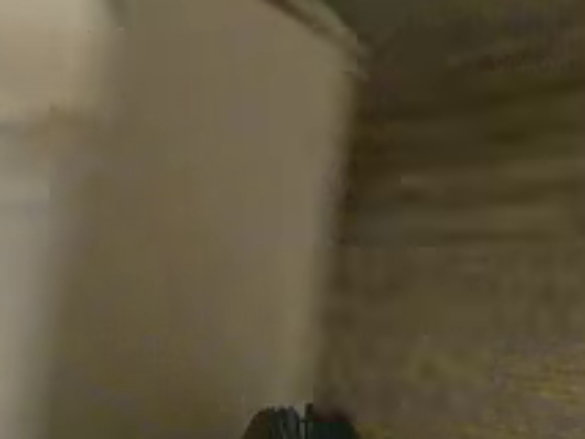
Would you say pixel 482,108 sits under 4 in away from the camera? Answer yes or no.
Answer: no
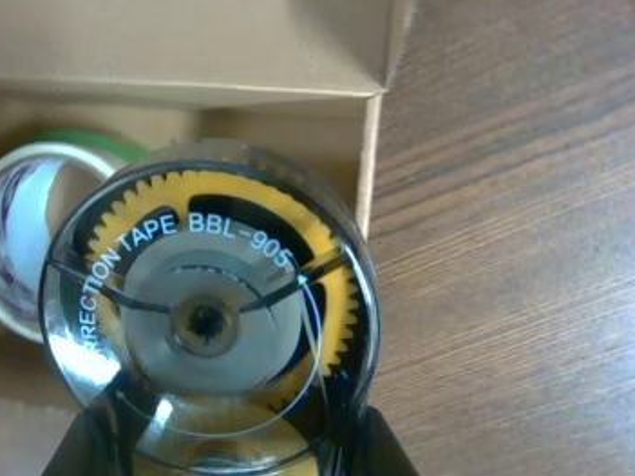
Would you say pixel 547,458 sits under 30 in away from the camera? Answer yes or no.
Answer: yes
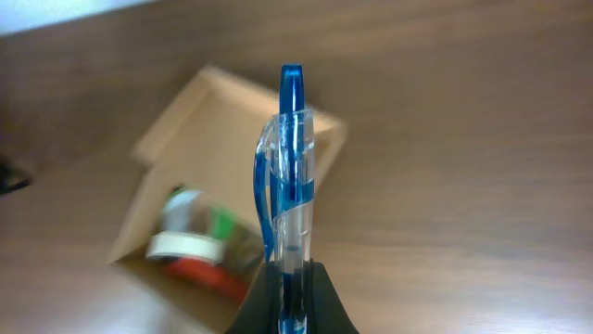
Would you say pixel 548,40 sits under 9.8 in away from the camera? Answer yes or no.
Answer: no
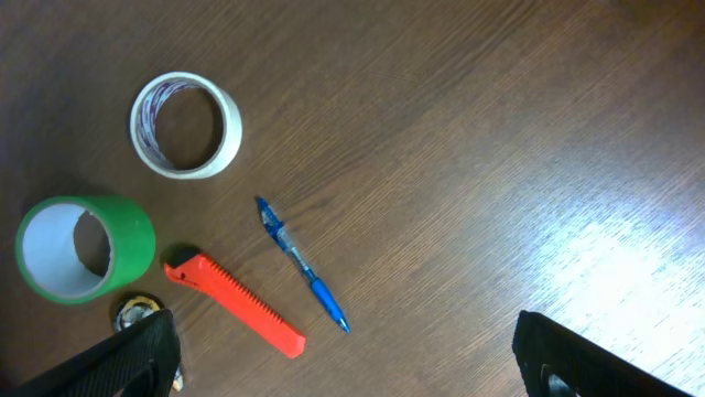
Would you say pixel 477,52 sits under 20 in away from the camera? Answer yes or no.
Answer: yes
